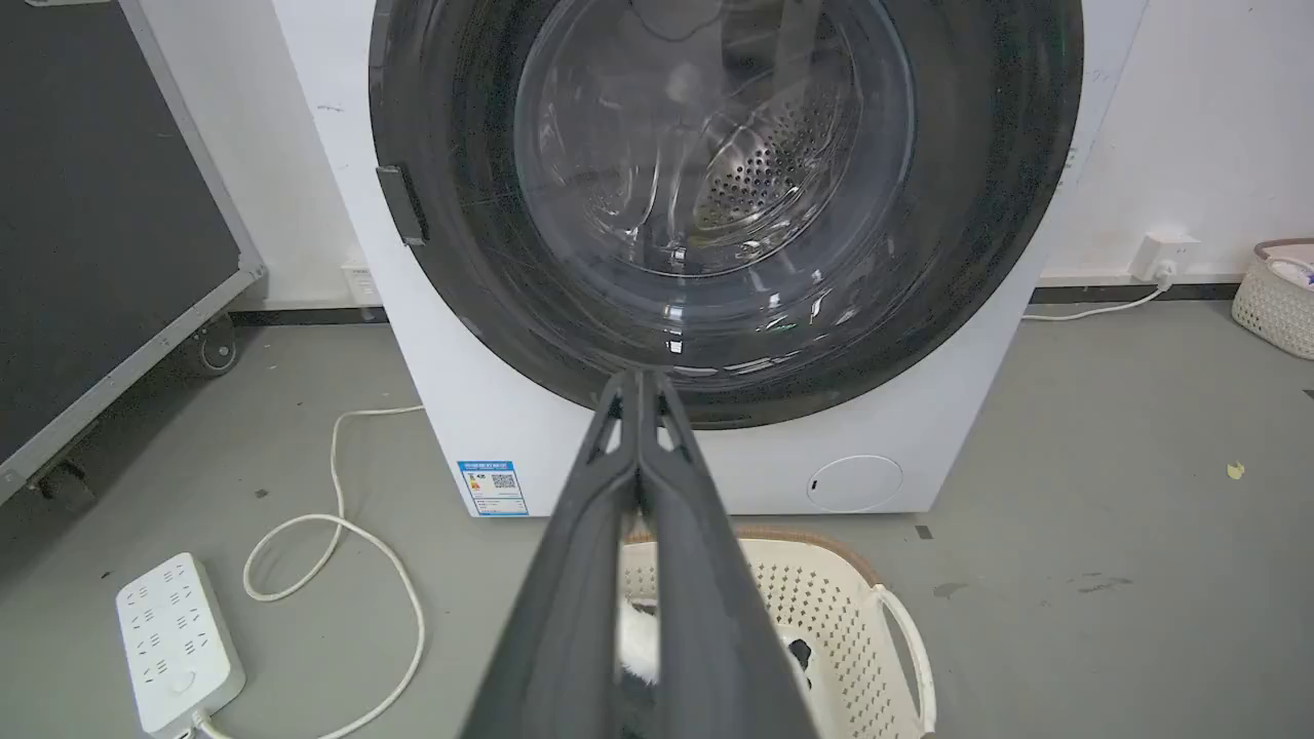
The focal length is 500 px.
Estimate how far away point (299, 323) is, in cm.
118.7
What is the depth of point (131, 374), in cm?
80.6
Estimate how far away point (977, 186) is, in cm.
35.7
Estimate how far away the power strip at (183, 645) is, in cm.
54.9
